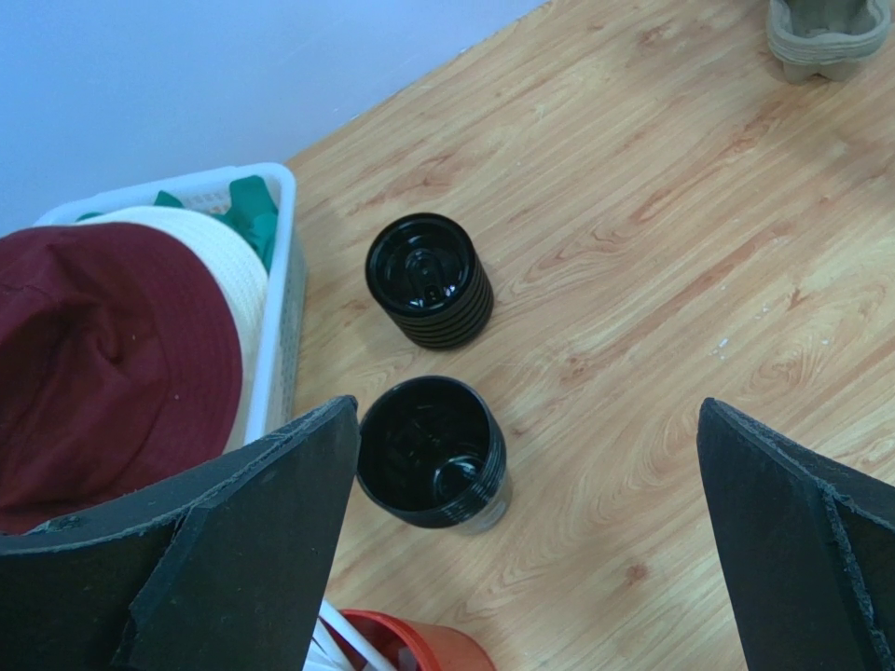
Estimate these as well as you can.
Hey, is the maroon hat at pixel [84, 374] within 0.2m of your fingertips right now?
No
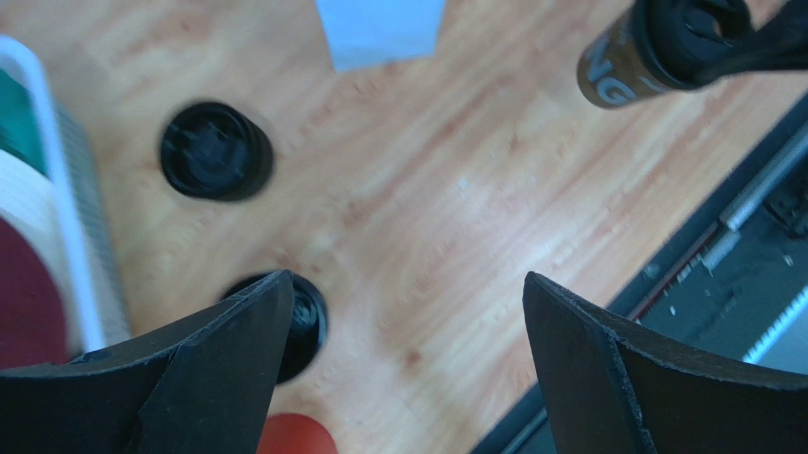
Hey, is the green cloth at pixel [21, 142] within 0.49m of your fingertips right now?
Yes
